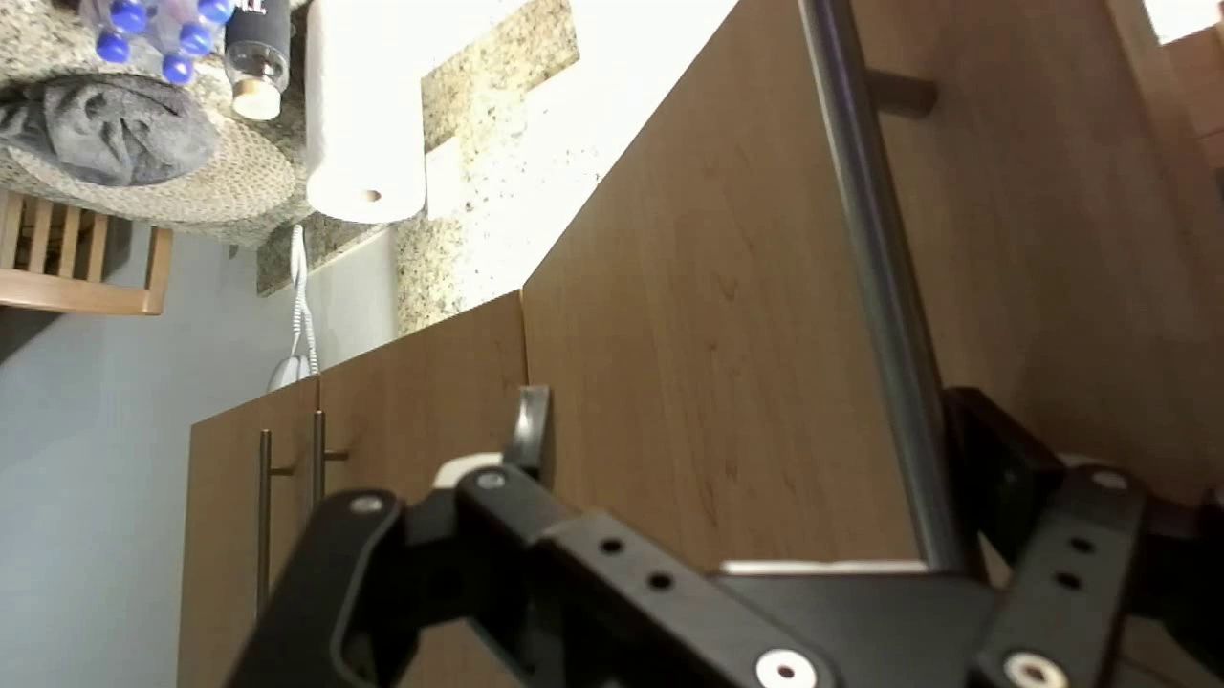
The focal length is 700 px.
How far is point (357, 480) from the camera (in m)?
0.62
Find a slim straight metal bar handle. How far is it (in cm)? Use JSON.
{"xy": [924, 421], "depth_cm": 13.6}
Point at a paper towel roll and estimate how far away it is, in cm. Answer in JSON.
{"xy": [363, 77], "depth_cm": 95.9}
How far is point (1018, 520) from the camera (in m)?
0.13
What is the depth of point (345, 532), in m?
0.10
